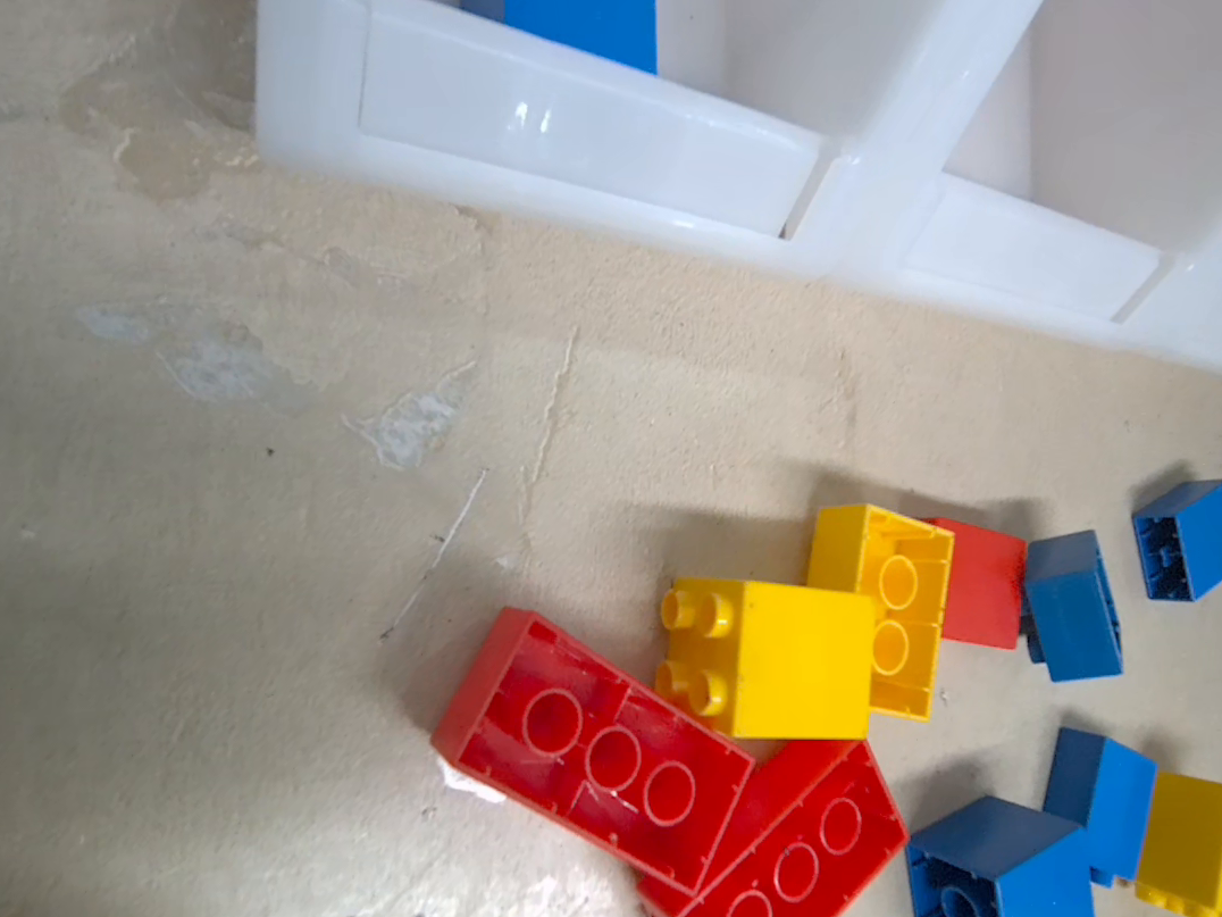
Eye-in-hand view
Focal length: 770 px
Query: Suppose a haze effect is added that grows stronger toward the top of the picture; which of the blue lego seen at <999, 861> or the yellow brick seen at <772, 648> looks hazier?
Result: the yellow brick
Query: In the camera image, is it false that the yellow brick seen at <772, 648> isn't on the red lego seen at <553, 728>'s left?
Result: no
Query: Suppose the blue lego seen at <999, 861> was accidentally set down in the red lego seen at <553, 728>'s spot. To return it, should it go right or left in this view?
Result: right
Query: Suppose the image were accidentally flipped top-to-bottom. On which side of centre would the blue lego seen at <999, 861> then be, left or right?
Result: right
